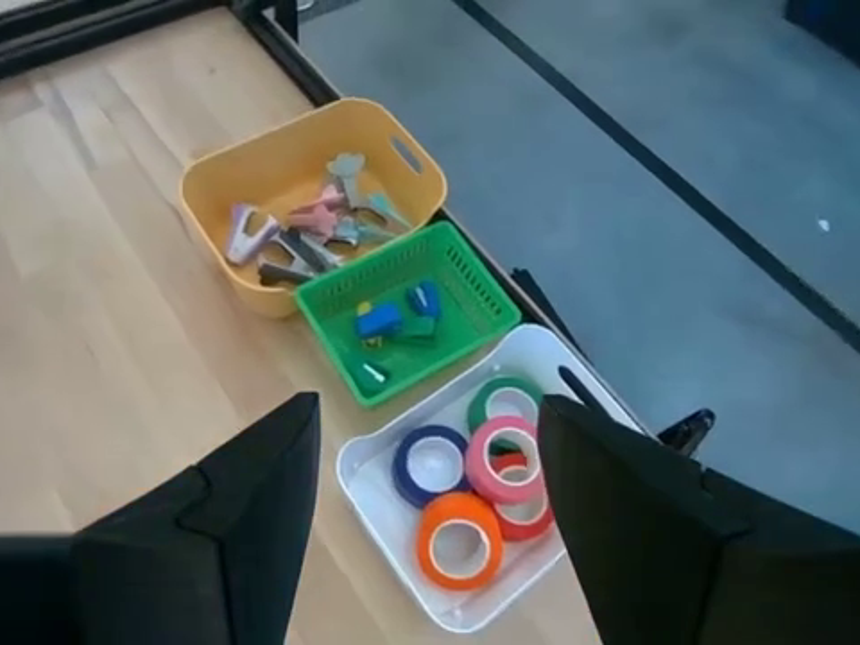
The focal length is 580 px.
Given the location of the staple removers @ x=303, y=226, what camera-frame translation (left/right, up/down, forward/back) would bring the tape @ x=473, y=475 to it? I need it in inches. Use signs: + is right and up and forward.
=> [-5.4, 7.8, 4.2]
Is the gap between the gripper fingertips and the staplers @ x=393, y=321 larger than 31 in, measured in a straight line?
=> no
